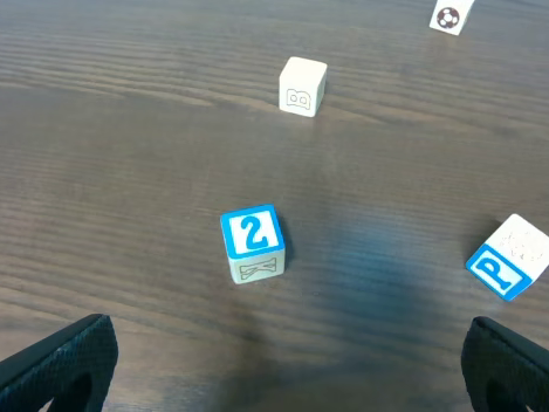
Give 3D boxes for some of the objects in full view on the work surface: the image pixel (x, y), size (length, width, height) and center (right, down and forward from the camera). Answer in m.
- white block: [255, 247], [0.031, 0.030, 0.032], [-0.012, 0.024, 0.215] m

